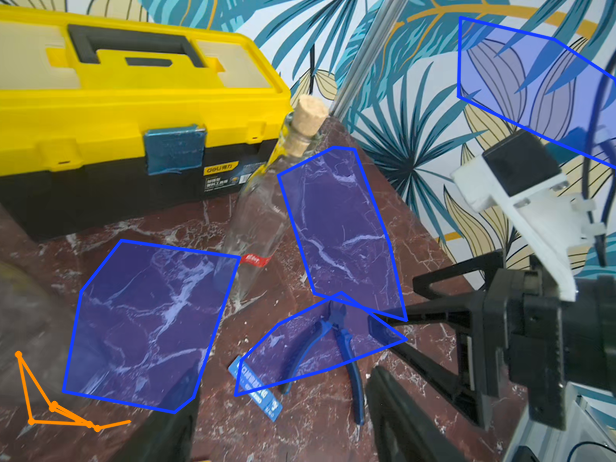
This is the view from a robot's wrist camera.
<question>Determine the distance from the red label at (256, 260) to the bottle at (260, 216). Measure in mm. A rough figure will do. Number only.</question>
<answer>58</answer>
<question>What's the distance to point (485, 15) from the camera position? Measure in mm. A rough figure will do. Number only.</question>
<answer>502</answer>
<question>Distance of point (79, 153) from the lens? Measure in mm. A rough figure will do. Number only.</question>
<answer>224</answer>
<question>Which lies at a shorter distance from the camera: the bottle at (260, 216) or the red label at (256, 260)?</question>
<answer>bottle</answer>
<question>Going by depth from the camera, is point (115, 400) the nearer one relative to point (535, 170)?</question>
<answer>No.</answer>
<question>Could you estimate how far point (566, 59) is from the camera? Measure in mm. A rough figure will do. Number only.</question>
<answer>447</answer>
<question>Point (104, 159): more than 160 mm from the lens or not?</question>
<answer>Yes.</answer>
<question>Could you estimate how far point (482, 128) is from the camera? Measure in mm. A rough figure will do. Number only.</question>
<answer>551</answer>
